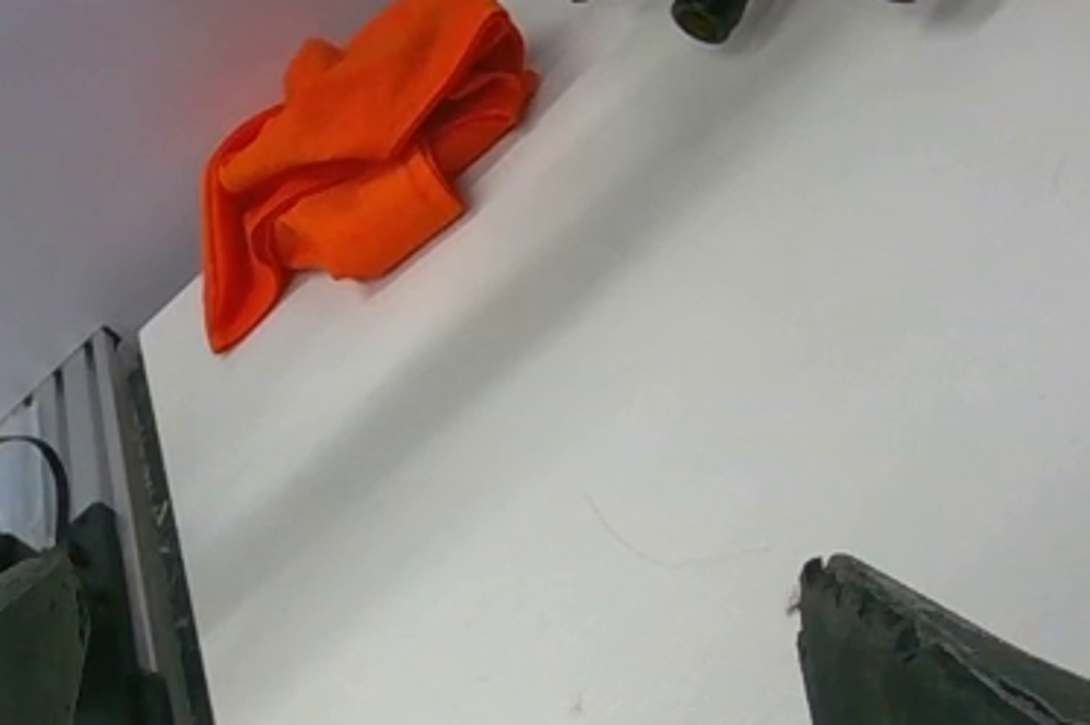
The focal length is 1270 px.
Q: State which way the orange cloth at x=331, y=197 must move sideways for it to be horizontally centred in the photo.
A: Right
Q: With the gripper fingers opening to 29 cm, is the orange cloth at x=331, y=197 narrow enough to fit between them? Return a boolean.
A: True
